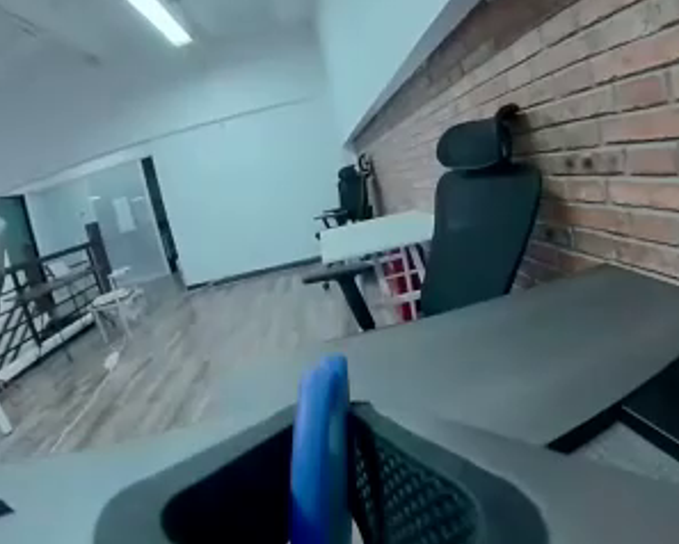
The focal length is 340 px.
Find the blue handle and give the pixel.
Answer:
(318, 483)

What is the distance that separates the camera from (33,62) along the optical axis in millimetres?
2773

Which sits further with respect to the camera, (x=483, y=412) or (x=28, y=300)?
(x=28, y=300)

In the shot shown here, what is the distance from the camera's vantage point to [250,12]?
309.6cm

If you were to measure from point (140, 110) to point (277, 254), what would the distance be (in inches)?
98.42

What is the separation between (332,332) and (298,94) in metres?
2.899

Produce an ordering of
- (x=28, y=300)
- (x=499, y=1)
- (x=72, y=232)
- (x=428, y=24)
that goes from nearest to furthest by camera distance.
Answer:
(x=499, y=1), (x=428, y=24), (x=28, y=300), (x=72, y=232)

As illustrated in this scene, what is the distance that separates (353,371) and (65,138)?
5.012 meters

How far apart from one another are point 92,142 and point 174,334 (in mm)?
2807

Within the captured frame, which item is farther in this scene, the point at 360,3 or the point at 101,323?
the point at 101,323

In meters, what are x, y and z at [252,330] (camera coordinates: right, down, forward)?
(-0.689, 0.472, 2.706)

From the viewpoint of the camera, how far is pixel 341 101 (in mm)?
2937

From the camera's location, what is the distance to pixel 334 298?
117.21 inches

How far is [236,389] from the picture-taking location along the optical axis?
20.68 inches

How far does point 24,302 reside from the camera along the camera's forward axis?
9.167ft

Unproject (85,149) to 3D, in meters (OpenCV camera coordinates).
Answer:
(-3.243, -1.486, 3.608)

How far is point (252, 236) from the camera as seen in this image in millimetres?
4198

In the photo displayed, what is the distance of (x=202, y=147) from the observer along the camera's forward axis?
12.544ft
